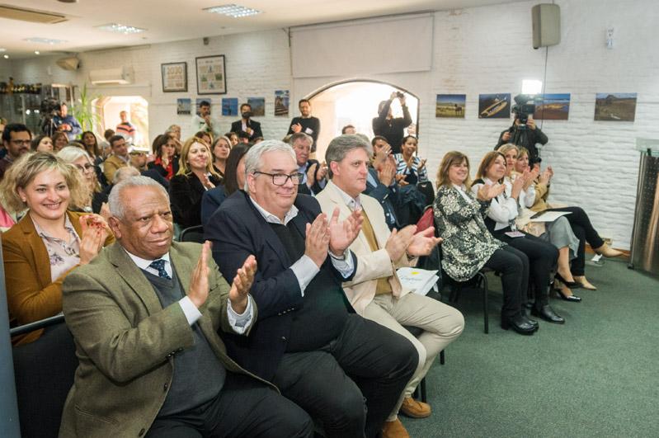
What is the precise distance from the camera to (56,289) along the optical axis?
5.79ft

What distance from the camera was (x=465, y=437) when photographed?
7.63 ft

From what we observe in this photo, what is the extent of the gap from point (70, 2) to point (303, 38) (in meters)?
3.69

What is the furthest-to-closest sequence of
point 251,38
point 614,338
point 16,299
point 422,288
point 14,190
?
point 251,38 → point 614,338 → point 422,288 → point 14,190 → point 16,299

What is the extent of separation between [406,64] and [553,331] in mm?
4958

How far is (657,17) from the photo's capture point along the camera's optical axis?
5.44m

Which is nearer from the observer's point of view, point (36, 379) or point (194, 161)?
point (36, 379)

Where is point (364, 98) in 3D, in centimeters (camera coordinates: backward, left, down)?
(-1031, -79, -270)

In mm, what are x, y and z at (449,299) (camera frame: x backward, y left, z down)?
(-4160, -1080, 723)

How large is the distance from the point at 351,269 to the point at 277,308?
0.46m

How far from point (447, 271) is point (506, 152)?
186cm

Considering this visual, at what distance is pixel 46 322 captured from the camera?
1.55 m

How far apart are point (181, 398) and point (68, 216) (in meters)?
1.19

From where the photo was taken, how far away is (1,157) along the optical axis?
5051 millimetres

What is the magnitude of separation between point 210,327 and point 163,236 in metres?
0.36

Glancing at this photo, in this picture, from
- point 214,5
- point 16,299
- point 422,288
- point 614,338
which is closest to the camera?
point 16,299

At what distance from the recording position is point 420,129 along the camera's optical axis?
7402mm

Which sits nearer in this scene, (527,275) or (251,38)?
(527,275)

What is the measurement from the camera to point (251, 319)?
1.64m

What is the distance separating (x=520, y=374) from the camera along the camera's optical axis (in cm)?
296

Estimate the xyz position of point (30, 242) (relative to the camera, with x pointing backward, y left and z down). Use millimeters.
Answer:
(-1859, 1209, 93)

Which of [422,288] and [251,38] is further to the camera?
[251,38]

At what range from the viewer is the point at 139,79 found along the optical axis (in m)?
11.3
